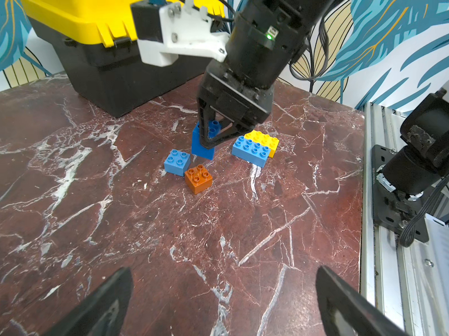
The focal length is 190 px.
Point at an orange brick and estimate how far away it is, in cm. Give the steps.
Pixel: (199, 180)
Edges: (187, 185), (208, 172)
Apparent size = √((208 - 187)² + (185 - 172)²) = 25 px
Real size ≈ 3.6 cm
Depth = focal length · real size / apparent size = 190 · 3.6 / 25 = 27.4 cm
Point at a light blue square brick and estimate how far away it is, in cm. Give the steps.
Pixel: (178, 160)
Edges: (173, 173), (181, 151)
Apparent size = √((181 - 173)² + (173 - 151)²) = 23 px
Real size ≈ 3.6 cm
Depth = focal length · real size / apparent size = 190 · 3.6 / 23 = 29.7 cm
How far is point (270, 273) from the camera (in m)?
0.229
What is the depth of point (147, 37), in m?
0.175
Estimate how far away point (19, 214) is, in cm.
23.8
